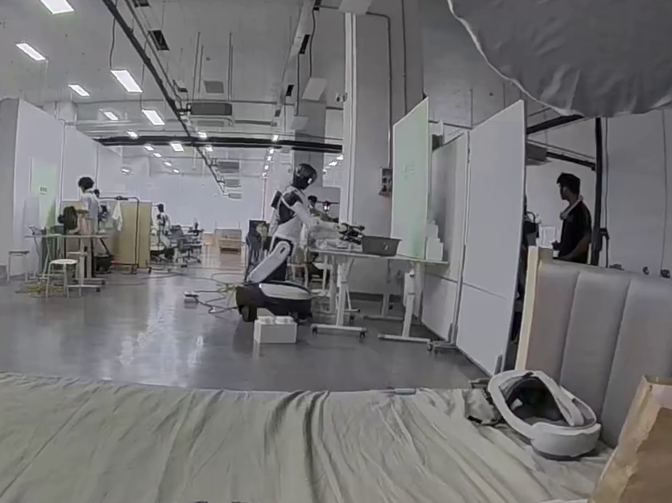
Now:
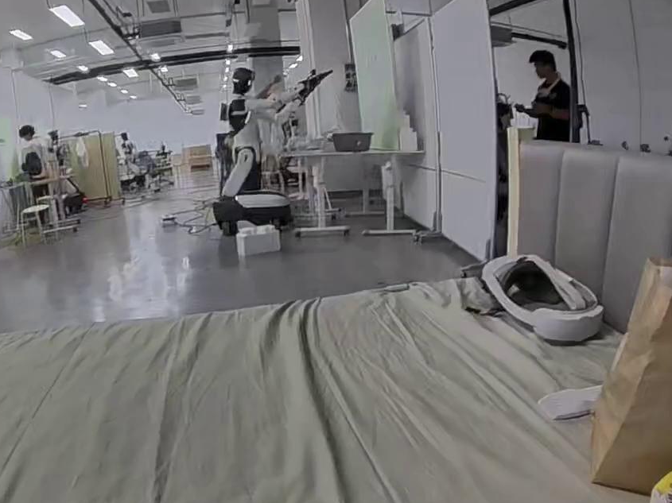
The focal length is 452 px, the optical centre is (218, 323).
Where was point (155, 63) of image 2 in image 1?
[202, 141]
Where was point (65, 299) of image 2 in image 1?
[76, 355]
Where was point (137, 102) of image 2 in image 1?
[178, 177]
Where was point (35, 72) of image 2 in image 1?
[86, 129]
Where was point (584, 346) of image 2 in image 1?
[577, 461]
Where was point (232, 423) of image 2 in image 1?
[228, 494]
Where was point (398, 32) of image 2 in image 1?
[438, 142]
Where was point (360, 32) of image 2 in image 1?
[402, 138]
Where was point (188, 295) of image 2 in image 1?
[198, 373]
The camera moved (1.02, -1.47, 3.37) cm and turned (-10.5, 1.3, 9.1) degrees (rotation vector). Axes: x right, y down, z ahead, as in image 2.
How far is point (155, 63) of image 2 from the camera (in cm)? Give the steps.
Same point in image 1: (202, 141)
Lens distortion: too large to triangulate
Depth by eye: about 629.9 cm
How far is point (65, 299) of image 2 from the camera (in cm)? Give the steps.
Same point in image 1: (76, 355)
Lens distortion: small
With the camera's turn undone = (76, 355) rotated by (10.5, -1.3, -9.1) degrees = (65, 295)
Parallax in y = 295 - 299 = -4 px, too small to triangulate
Depth by eye: about 310.5 cm
